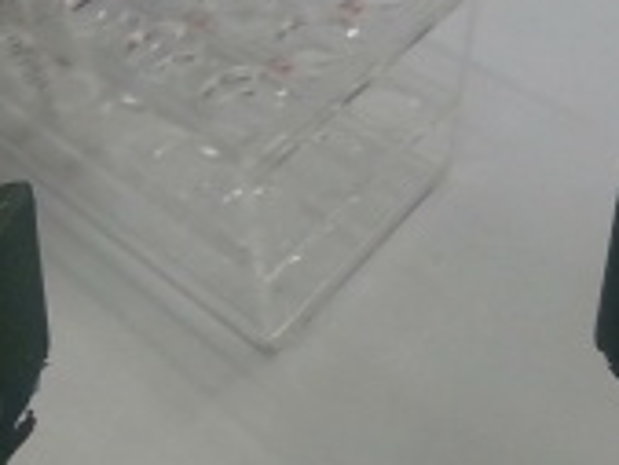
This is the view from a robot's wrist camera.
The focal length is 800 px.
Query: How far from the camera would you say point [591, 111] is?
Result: 25.6 cm
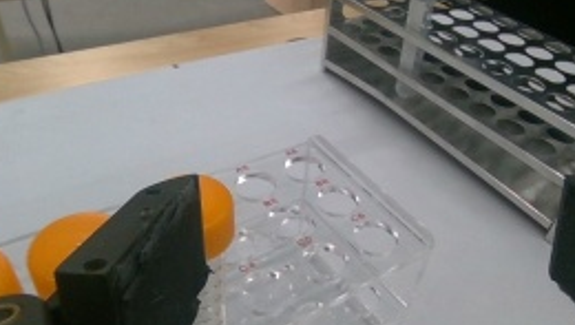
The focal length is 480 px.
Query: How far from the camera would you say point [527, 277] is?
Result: 25.5 cm
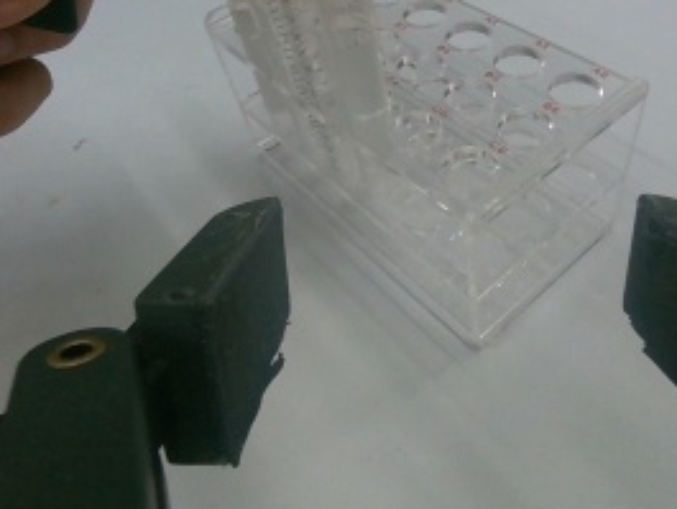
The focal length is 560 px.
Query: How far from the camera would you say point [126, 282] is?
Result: 25.3 cm
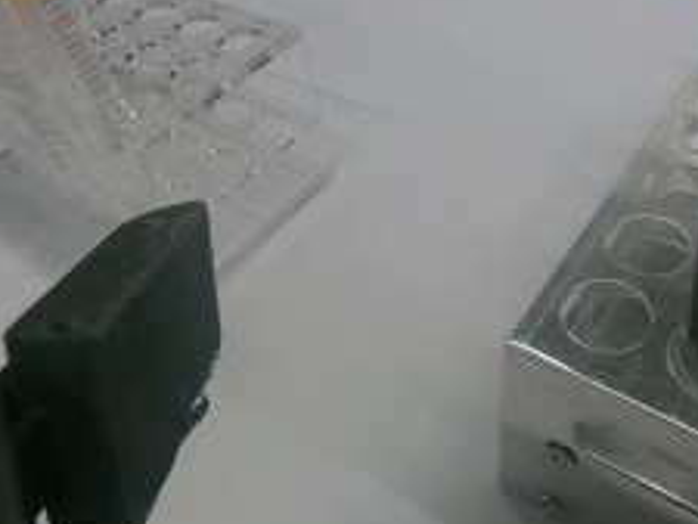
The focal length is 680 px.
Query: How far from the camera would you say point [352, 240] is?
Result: 26.8 cm
